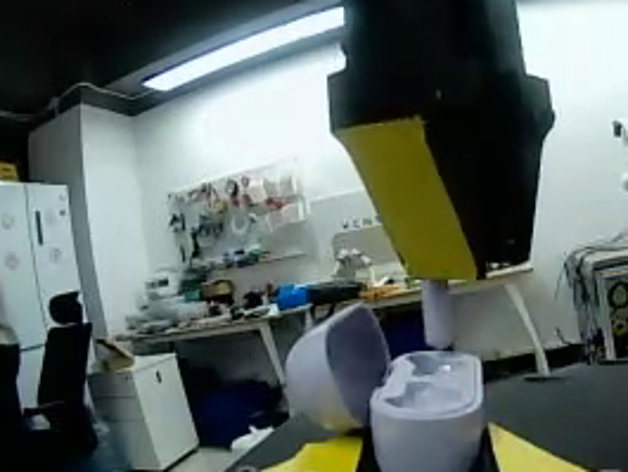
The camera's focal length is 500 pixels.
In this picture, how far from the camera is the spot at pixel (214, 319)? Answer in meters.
3.2
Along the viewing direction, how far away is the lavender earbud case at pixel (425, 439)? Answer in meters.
0.1
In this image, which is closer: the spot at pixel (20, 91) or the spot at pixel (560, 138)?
spot at pixel (560, 138)
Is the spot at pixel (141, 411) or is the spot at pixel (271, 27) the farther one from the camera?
spot at pixel (271, 27)
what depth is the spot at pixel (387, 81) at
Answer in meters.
0.1
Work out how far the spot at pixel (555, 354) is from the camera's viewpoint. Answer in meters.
2.7
